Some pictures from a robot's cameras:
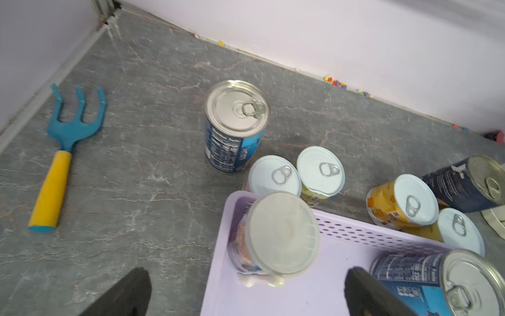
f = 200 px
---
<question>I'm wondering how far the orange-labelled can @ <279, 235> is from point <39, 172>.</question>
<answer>Roughly 0.344 m</answer>
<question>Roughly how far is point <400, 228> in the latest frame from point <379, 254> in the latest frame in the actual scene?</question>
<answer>Roughly 0.053 m</answer>
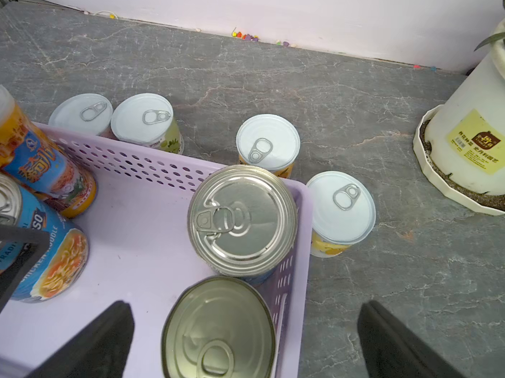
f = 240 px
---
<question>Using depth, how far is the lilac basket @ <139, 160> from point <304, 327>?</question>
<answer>Roughly 0.245 m</answer>
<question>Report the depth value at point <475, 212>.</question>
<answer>Roughly 0.324 m</answer>
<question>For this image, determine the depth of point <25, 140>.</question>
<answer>Roughly 0.201 m</answer>
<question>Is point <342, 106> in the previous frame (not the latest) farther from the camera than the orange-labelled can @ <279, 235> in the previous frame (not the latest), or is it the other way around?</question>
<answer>Point <342, 106> in the previous frame (not the latest)</answer>
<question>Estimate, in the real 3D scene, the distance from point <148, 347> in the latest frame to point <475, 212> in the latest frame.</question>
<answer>Roughly 0.418 m</answer>
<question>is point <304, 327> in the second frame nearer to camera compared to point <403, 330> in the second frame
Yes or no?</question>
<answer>No</answer>
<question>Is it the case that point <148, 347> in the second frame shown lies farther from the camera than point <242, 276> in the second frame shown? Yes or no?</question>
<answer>Yes</answer>
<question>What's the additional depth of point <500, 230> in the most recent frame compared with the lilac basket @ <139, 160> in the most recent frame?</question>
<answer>Roughly 0.052 m</answer>
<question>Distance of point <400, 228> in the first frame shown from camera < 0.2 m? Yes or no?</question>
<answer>No</answer>
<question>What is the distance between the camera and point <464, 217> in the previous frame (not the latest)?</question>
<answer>Roughly 0.331 m</answer>
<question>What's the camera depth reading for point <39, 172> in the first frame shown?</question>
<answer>Roughly 0.279 m</answer>
